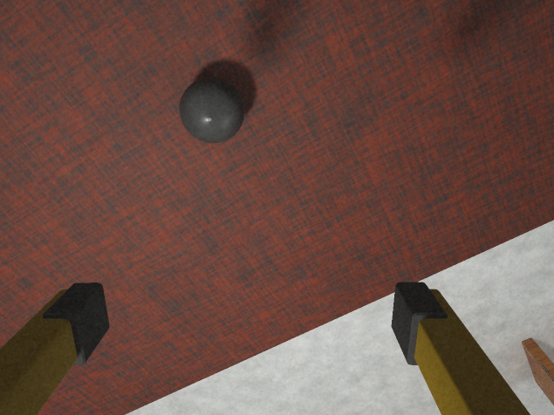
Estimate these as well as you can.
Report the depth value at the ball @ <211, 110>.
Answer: The ball @ <211, 110> sits about 0.222 m away.
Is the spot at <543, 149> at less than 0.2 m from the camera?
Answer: no
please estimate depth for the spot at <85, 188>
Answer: It's about 0.281 m away.
